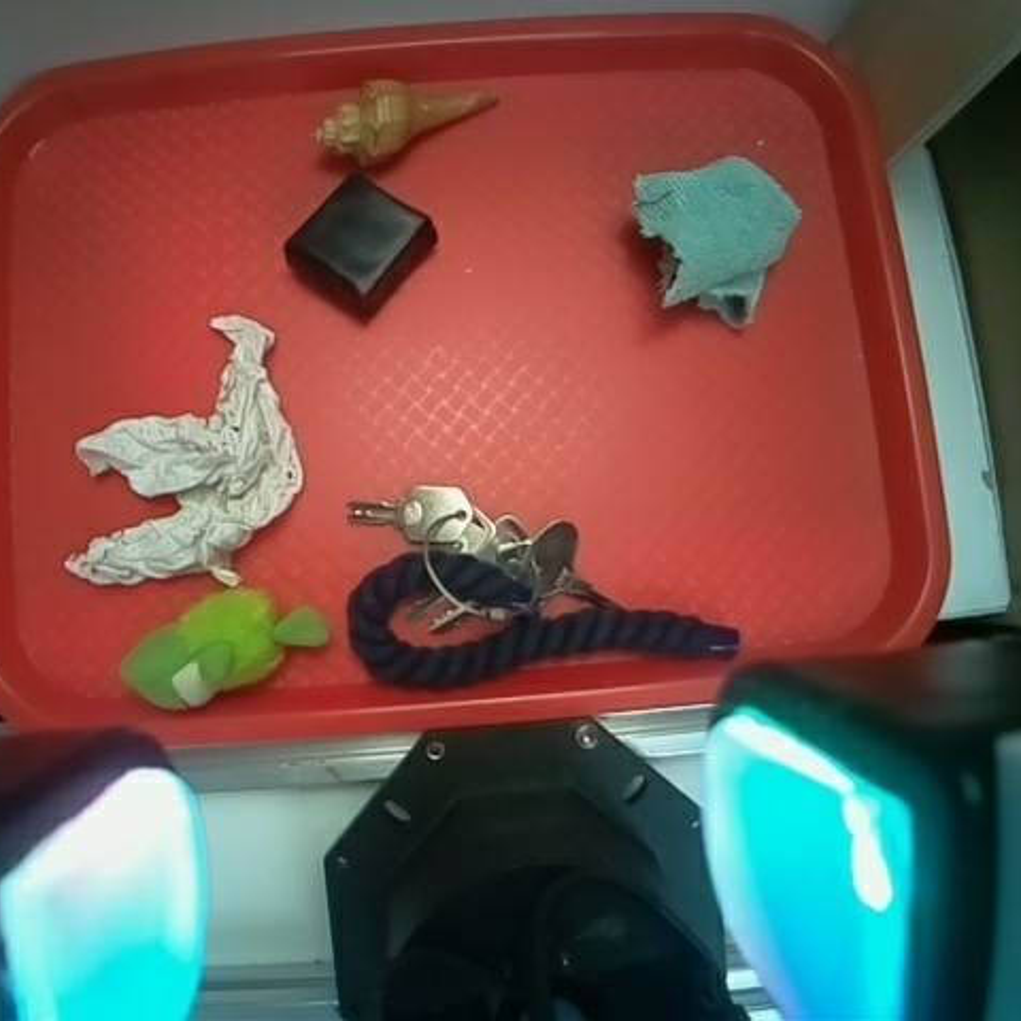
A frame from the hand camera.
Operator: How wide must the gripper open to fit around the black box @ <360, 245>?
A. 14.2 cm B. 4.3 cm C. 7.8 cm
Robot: B
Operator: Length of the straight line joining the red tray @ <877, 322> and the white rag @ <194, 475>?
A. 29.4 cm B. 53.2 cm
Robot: A
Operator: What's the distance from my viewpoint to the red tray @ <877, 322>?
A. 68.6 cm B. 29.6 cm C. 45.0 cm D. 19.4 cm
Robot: B
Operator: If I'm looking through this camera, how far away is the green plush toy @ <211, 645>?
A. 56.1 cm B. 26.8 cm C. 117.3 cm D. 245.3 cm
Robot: B
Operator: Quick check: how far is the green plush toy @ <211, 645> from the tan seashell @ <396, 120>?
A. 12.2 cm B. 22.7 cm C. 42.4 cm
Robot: B
